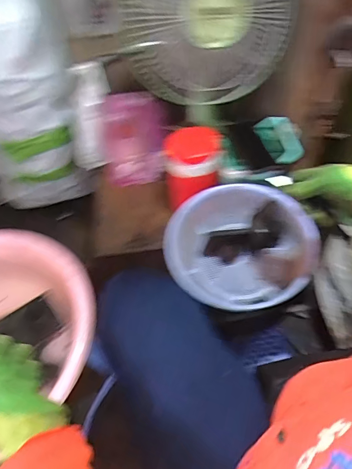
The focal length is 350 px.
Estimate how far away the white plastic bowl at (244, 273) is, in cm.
68.7
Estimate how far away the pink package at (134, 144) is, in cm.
94.1
